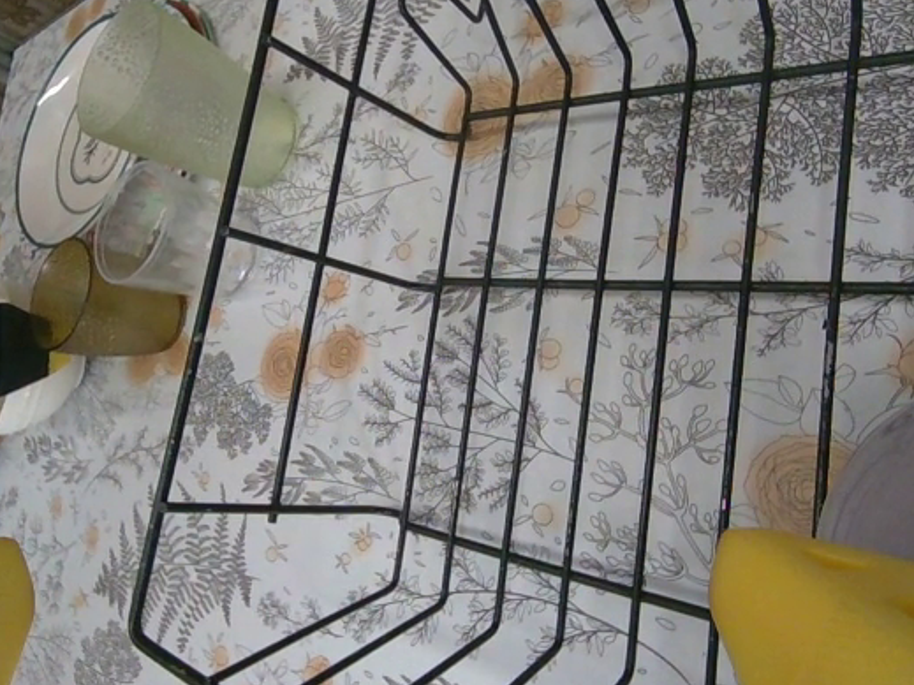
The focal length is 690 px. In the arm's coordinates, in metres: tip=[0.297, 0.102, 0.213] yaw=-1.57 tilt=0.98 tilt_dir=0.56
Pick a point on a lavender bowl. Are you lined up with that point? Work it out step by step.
Lavender bowl: pixel (881, 483)
Going straight down, the gripper lands at: (724, 547)
Error right in the picture ≈ 0.053 m
Error up in the picture ≈ 0.015 m
Picture right, in the arm's axes = (cos(yaw), sin(yaw)) = (cos(-1.57), sin(-1.57)) = (0.001, -1.000)
Picture up, in the arm's axes = (-sin(yaw), cos(yaw)) = (1.000, 0.001)
Move = error right × picture right + error up × picture up = 0.053 × (0.001, -1.000) + 0.015 × (1.000, 0.001) = (0.015, -0.053) m
New position = tip + move = (0.297, 0.102) + (0.015, -0.053) = (0.312, 0.049) m
Distance to move = √(0.015² + (-0.053)²) = 0.055 m
Lined up (within 0.02 m)? 0.055 ≥ 0.02, so no
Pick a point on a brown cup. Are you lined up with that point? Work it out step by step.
Brown cup: pixel (104, 305)
Going straight down, the gripper lands at: (724, 547)
Error right in the picture ≈ -0.290 m
Error up in the picture ≈ 0.139 m
Picture right, in the arm's axes = (cos(yaw), sin(yaw)) = (cos(-1.57), sin(-1.57)) = (0.001, -1.000)
Picture up, in the arm's axes = (-sin(yaw), cos(yaw)) = (1.000, 0.001)
Move = error right × picture right + error up × picture up = -0.290 × (0.001, -1.000) + 0.139 × (1.000, 0.001) = (0.139, 0.290) m
New position = tip + move = (0.297, 0.102) + (0.139, 0.290) = (0.436, 0.392) m
Distance to move = √(0.139² + 0.290²) = 0.322 m
Lined up (within 0.02 m)? 0.322 ≥ 0.02, so no
